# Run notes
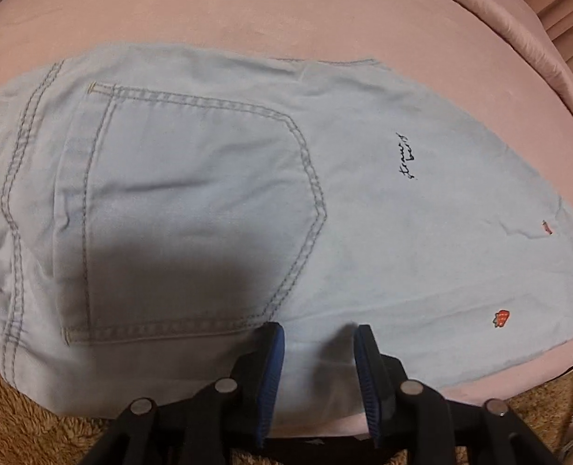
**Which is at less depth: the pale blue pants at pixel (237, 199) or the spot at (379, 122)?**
the pale blue pants at pixel (237, 199)

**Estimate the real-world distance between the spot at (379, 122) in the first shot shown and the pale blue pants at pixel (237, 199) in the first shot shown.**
10.8 centimeters

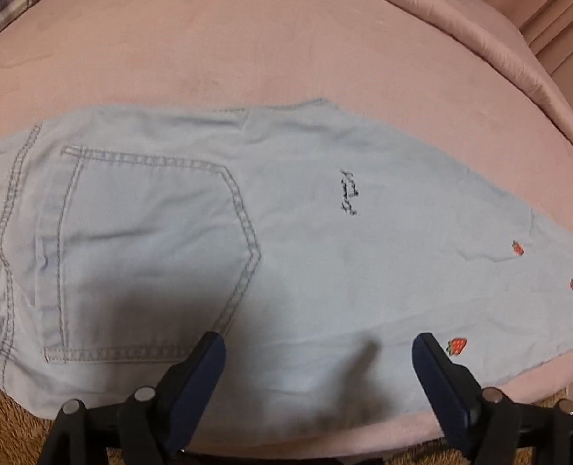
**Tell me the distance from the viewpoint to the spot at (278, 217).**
16.3 centimeters

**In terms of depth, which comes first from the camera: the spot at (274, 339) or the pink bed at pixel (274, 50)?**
the spot at (274, 339)

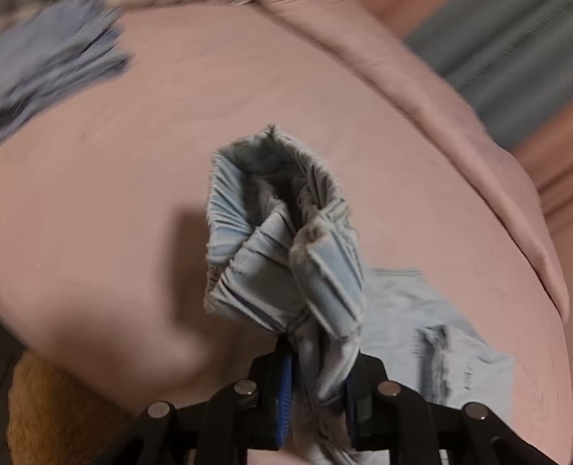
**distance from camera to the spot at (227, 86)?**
34.6 centimeters

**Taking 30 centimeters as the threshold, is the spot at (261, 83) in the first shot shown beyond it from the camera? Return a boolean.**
false

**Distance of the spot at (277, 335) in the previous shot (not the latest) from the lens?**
13.3 centimeters

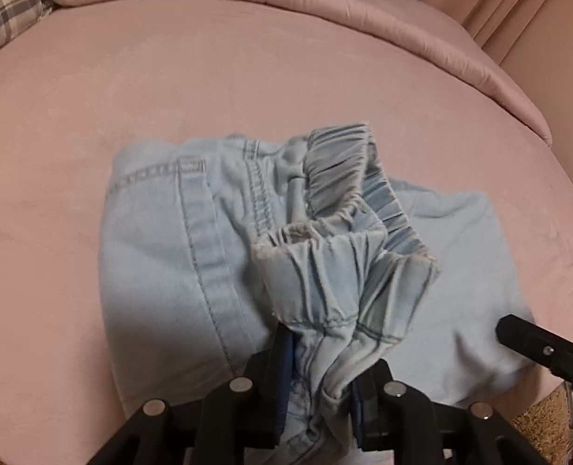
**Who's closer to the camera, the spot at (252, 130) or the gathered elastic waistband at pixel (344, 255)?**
the gathered elastic waistband at pixel (344, 255)

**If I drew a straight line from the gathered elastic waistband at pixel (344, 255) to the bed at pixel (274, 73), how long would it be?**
28.1 centimeters

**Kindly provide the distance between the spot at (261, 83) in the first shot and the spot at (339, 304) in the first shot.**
12.4 centimeters

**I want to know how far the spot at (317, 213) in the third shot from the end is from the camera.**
17.1 centimeters

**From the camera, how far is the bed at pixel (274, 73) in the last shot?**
29.6 centimeters

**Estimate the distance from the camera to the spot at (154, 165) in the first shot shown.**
10.9 centimeters

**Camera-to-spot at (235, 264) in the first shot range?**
11.4 centimeters

